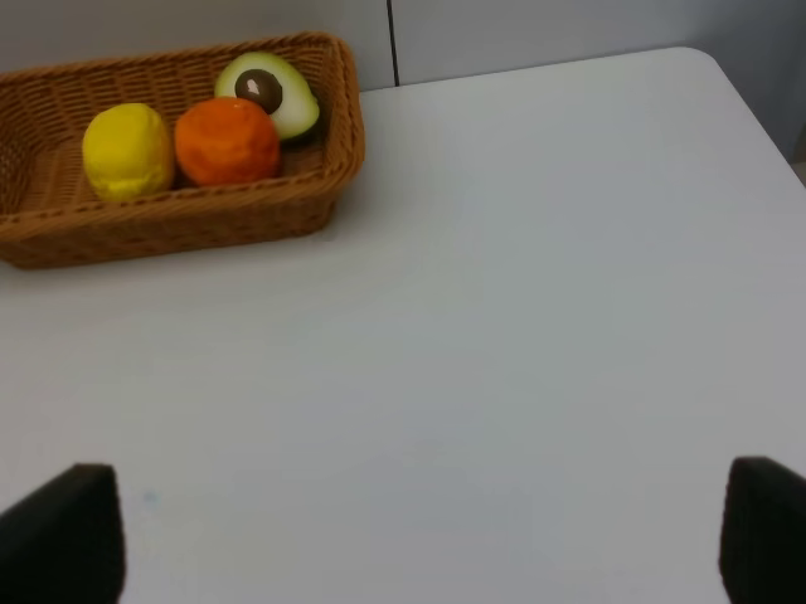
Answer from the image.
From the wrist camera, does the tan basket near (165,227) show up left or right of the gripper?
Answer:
From what I can see, left.
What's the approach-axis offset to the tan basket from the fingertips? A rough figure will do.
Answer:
396 mm forward.
